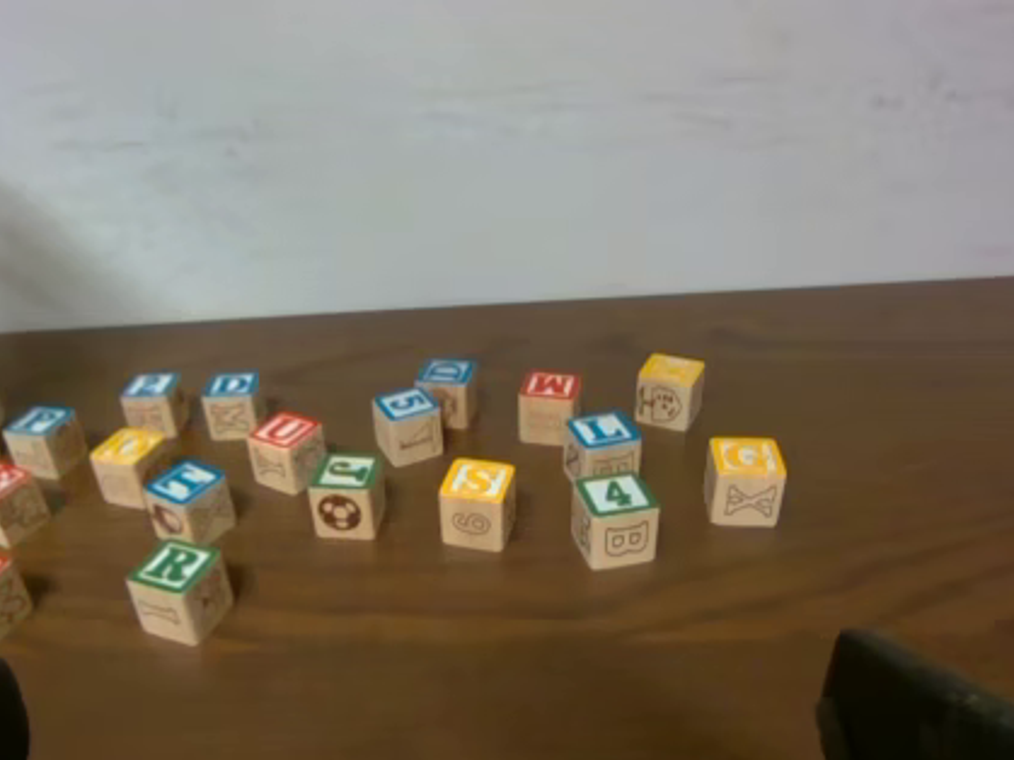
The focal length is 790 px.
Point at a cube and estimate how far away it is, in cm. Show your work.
Pixel: (480, 480)
Opposite edges: (472, 548), (482, 462)
Size in the image = √((482 − 472)² + (548 − 462)²) = 87 px
Physical size ≈ 4.1 cm
Depth = focal length × physical size ÷ size in the image = 790 × 4.1 ÷ 87 = 37.2 cm
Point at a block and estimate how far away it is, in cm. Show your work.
Pixel: (180, 584)
Opposite edges: (143, 630), (219, 555)
Size in the image = √((219 − 143)² + (630 − 555)²) = 107 px
Physical size ≈ 4.7 cm
Depth = focal length × physical size ÷ size in the image = 790 × 4.7 ÷ 107 = 34.7 cm
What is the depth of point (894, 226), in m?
0.57
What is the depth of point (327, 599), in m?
0.35
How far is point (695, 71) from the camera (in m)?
0.52
